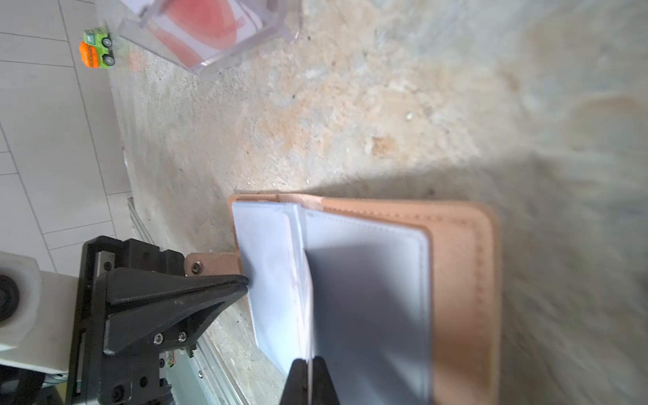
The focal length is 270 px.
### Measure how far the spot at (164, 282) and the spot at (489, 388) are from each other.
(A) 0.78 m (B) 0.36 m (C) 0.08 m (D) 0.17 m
D

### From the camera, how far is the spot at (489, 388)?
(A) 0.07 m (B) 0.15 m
A

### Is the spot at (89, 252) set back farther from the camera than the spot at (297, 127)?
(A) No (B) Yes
B

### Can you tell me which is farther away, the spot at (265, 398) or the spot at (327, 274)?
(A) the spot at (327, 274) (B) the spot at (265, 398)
B

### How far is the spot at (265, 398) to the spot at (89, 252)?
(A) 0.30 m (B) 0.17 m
B

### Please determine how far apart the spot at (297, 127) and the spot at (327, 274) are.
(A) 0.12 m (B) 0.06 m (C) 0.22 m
B

